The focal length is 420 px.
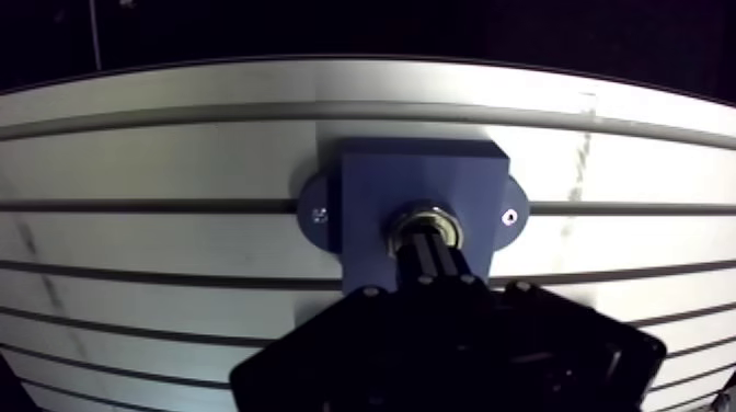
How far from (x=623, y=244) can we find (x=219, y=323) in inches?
10.38

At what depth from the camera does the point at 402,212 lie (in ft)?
0.613

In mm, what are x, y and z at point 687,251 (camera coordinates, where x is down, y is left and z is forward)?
(30, -241, 230)

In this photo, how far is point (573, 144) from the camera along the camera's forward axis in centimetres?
19.7

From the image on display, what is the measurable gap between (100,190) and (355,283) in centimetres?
15.3

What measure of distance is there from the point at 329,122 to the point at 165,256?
0.125 meters

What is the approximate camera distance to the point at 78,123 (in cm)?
19.6

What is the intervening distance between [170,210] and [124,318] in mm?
102

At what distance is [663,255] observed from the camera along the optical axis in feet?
0.759

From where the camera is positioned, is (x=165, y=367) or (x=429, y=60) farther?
(x=165, y=367)

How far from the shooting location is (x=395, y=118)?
0.195 metres

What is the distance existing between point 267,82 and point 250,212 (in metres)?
0.070

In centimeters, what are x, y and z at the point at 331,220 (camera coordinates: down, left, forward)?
(0.5, 1.0, 20.5)

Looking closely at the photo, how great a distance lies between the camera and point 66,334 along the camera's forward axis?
0.879 feet

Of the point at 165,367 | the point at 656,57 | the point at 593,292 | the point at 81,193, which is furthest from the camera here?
the point at 165,367

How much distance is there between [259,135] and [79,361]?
0.260 m

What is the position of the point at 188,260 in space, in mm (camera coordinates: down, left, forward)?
(29, 95, 230)

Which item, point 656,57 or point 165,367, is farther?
point 165,367

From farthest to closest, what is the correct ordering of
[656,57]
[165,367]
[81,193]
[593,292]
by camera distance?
[165,367], [593,292], [81,193], [656,57]

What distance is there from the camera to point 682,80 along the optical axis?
18.2cm

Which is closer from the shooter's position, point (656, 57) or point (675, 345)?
point (656, 57)

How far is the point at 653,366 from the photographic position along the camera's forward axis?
90mm

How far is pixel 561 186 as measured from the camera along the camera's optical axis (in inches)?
8.20
